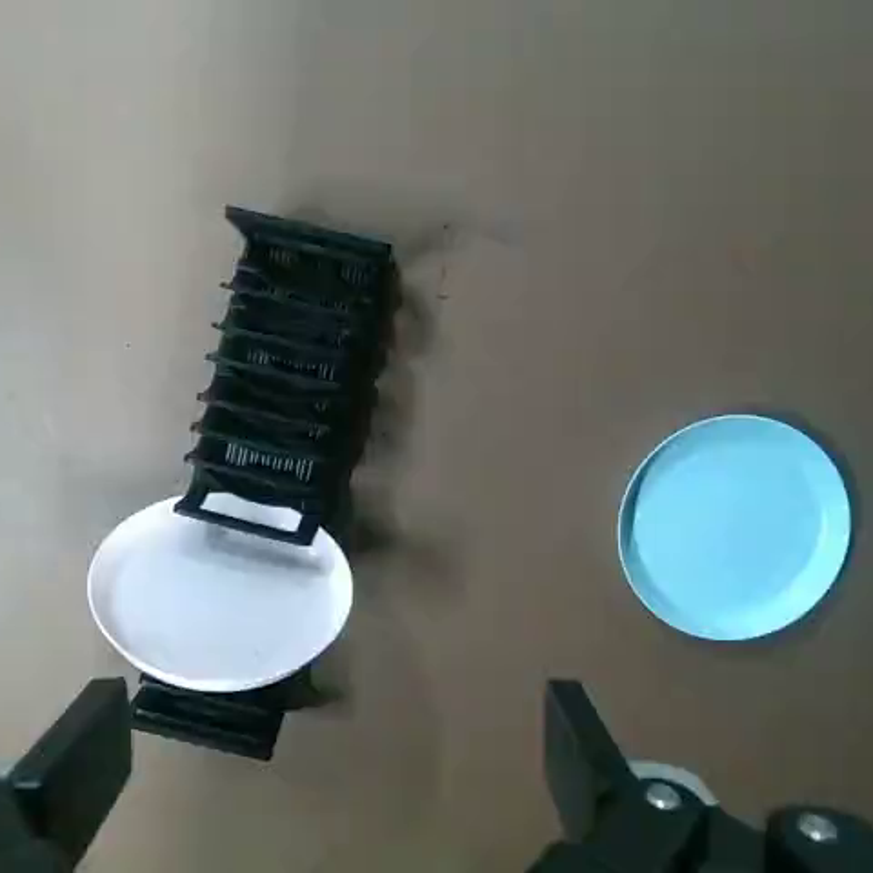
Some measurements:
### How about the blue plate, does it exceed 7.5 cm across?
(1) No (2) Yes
2

